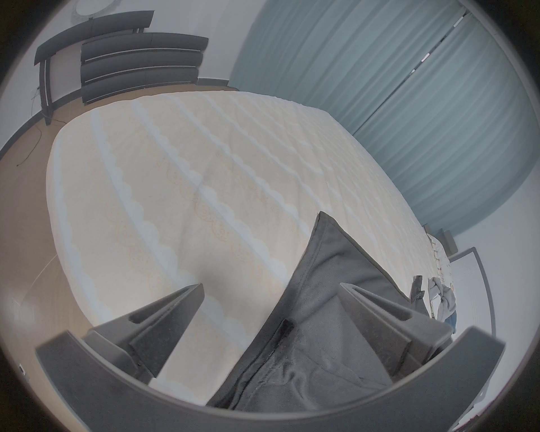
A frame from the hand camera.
(1) What distance is the spot at (x=324, y=115) from the camera at?
Solution: I'd estimate 83.3 cm.
(2) Relative to the camera, is the spot at (x=296, y=251) nearer than the spot at (x=173, y=200)?
Solution: nope
(3) At what distance from the camera does the spot at (x=146, y=167) appear?
Solution: Estimated at 13.4 cm.
(4) Based on this photo, what's the distance between the spot at (x=357, y=311) and the spot at (x=173, y=200)?
Solution: roughly 18.0 cm
(5) Seen from the camera, which is farther off, the spot at (x=357, y=311) or the spot at (x=260, y=263)?
Solution: The spot at (x=260, y=263) is the farther one.
(6) Taking depth into account, what's the distance between the spot at (x=322, y=331) and the spot at (x=324, y=115)?
Solution: approx 111.8 cm
